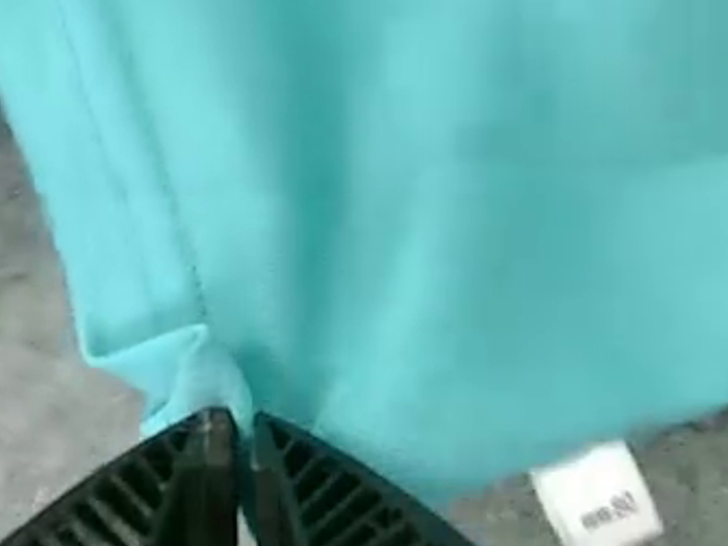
Prompt: Is the separation between the surface at x=470, y=227 and the camera under 0.07 m? Return a boolean.
Response: False

Prompt: What's the 3D distance the surface at x=279, y=294 to the surface at x=285, y=170? A rough figure will do. Answer in a sentence.
Response: My estimate is 0.02 m.

Prompt: how far away is the surface at x=572, y=453 from the surface at x=450, y=166
A rough figure will do. Tell me briefly.
Response: Around 0.05 m.

Prompt: Distance of the surface at x=103, y=164 from camera < 0.2 m? Return a boolean.
Response: True

Prompt: what depth is the surface at x=285, y=170 at
A rough figure will do. Tell me briefly.
Response: 0.15 m or so.

Prompt: Guess how far the surface at x=279, y=294 is from the lens. A rough figure will do. Answer in a sentence.
Response: That's 0.15 m.

